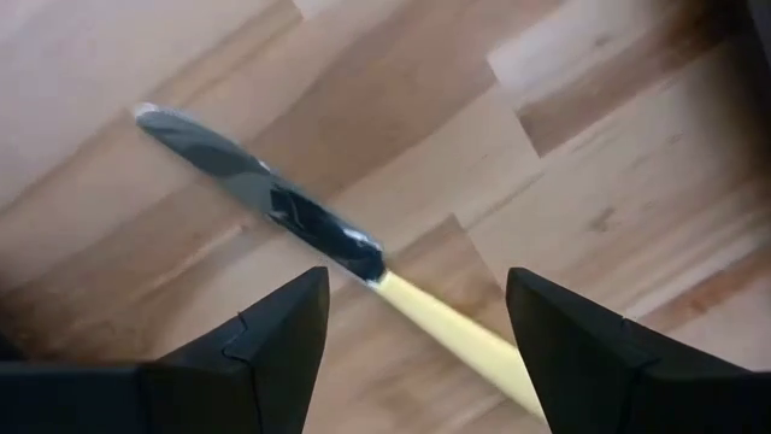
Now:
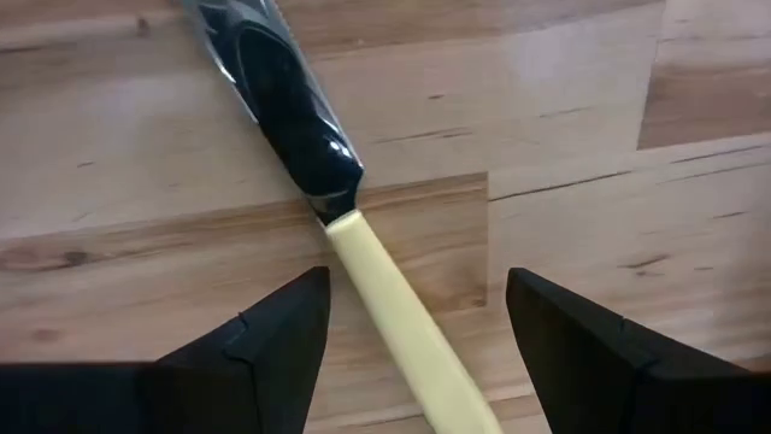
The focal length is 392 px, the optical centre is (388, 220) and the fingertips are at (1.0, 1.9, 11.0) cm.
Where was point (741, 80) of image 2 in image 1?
[576, 91]
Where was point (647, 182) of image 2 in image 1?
[564, 171]
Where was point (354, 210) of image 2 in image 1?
[386, 272]
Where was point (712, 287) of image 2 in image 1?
[663, 216]
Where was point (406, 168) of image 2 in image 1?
[406, 234]
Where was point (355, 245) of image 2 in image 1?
[400, 295]
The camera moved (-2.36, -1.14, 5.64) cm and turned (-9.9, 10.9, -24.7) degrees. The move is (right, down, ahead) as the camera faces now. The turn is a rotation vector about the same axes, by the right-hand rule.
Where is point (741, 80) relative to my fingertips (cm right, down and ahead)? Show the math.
In image 1: (576, 91)
Lens distortion: small
Without the rotation = (576, 91) rotated by (9.9, -10.9, 24.7) degrees = (549, 102)
Disparity in x = 549 − 741 = -192 px
Pixels from centre = 549 − 388 = 161 px
Depth = (focal length × move right − pixels from centre × move ahead) / disparity = (392 × (-2.36) − 161 × 5.64) / (-192) = (-925.12 − 908.04) / (-192) = -1833.16 / (-192) = 9.5 cm
Right of the camera = (x − centre x) × depth / focal length = (741 − 388) × 9.5 / 392 = 8.6 cm
Down from the camera = (y − centre y) × depth / focal length = (80 − 220) × 9.5 / 392 = -3.4 cm
From the fingertips = (right, down, depth) − fingertips = (8.6, -3.4, 9.5) − (1.0, 1.9, 11.0) = (7.6, -5.3, -1.5) cm
Between the fingers? no
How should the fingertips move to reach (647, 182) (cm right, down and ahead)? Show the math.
In image 1: (564, 171)
Lens distortion: small
Without the rotation = (564, 171) rotated by (9.9, -10.9, 24.7) degrees = (503, 168)
Disparity in x = 503 − 647 = -144 px
Pixels from centre = 503 − 388 = 115 px
Depth = (focal length × move right − pixels from centre × move ahead) / disparity = (392 × (-2.36) − 115 × 5.64) / (-144) = (-925.12 − 648.6) / (-144) = -1573.72 / (-144) = 10.9 cm
Right of the camera = (x − centre x) × depth / focal length = (647 − 388) × 10.9 / 392 = 7.2 cm
Down from the camera = (y − centre y) × depth / focal length = (182 − 220) × 10.9 / 392 = -1.1 cm
From the fingertips = (right, down, depth) − fingertips = (7.2, -1.1, 10.9) − (1.0, 1.9, 11.0) = (6.2, -3.0, -0.1) cm
Between the fingers? no
